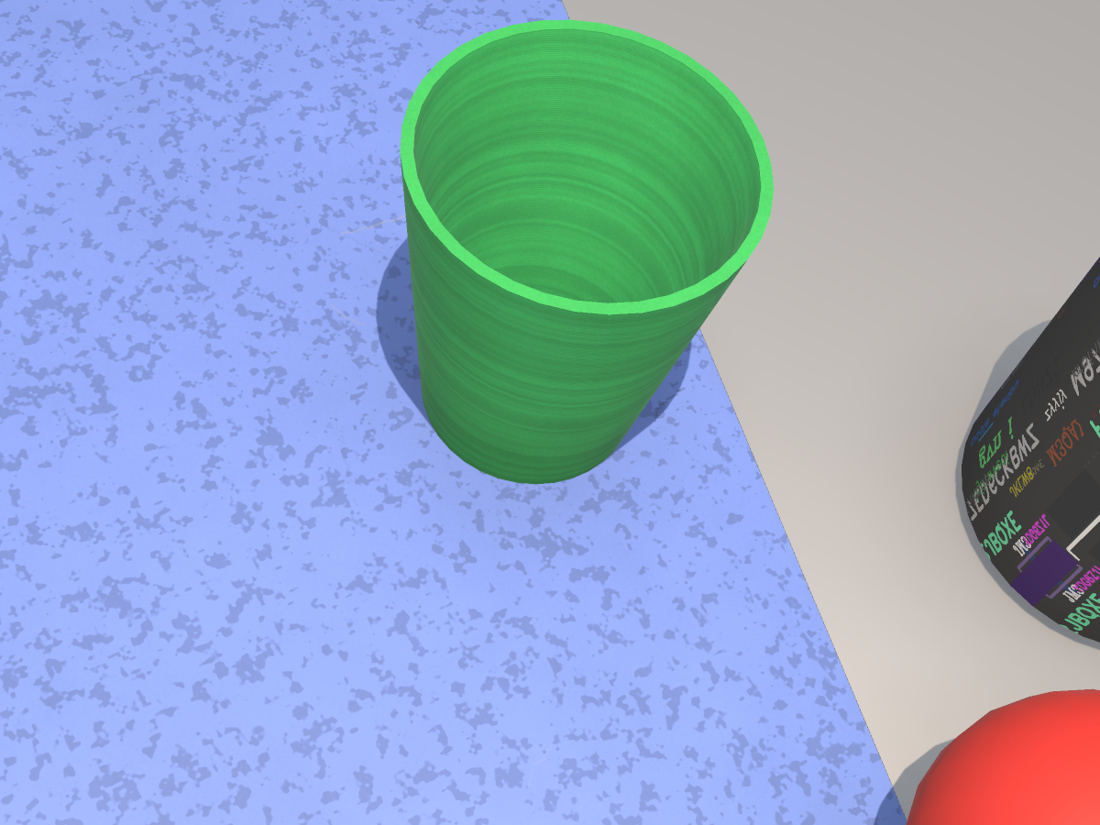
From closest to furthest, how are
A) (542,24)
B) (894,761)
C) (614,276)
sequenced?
1. (542,24)
2. (894,761)
3. (614,276)

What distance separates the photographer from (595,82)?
38.4 cm

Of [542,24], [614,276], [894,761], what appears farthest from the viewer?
[614,276]

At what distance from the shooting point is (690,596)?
410mm

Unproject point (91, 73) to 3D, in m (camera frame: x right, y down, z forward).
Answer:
(-0.141, -0.104, 0.471)

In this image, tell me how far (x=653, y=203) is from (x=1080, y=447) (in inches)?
4.86

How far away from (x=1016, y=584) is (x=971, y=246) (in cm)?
12.3

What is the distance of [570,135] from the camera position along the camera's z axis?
397 millimetres

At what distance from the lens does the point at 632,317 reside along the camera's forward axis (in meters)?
0.332

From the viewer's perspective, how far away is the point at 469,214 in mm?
406

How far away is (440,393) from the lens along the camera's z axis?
0.399 meters

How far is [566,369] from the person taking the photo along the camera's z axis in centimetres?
35.4

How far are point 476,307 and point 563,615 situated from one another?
3.90 inches

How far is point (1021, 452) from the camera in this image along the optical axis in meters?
0.399

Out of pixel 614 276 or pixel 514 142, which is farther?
pixel 614 276

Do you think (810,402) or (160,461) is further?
(810,402)

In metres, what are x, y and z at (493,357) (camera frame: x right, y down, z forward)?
(-0.013, -0.013, 0.358)

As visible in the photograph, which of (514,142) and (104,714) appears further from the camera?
(514,142)

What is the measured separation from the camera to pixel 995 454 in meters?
0.413

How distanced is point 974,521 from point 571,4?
0.724 feet

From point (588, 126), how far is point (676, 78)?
0.100 feet

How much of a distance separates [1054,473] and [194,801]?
0.225m

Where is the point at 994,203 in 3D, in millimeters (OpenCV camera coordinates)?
(145, -68, 500)
